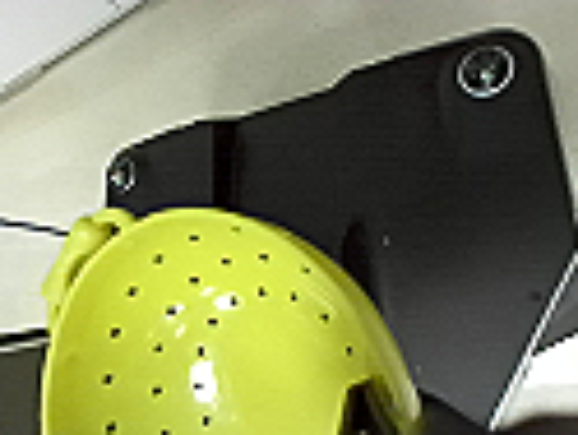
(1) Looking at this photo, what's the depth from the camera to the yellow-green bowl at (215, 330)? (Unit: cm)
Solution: I'd estimate 15.9 cm.
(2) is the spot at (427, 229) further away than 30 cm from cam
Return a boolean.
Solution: true
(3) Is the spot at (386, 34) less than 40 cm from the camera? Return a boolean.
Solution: false
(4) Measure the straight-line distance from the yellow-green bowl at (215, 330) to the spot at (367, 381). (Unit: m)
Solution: ~0.059 m
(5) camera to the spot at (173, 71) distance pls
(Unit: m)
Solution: 1.029 m or so.
